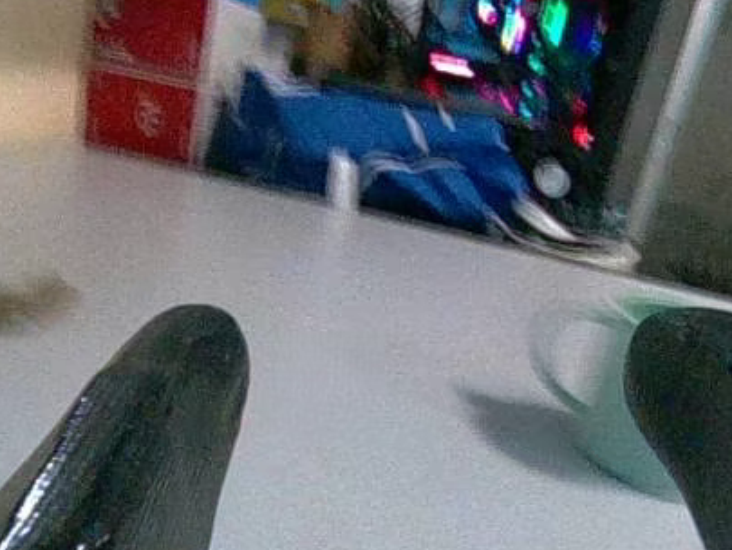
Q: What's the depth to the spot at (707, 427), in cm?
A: Roughly 8.4 centimeters.
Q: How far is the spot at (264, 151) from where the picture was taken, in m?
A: Around 0.887 meters.
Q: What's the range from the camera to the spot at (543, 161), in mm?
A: Estimated at 1093 millimeters.
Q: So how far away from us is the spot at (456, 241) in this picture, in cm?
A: The spot at (456, 241) sits about 79.1 centimeters away.
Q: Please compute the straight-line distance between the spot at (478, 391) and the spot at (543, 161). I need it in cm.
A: Somewhere around 73.8 centimeters.
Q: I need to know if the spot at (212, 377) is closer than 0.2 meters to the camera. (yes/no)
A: Yes.
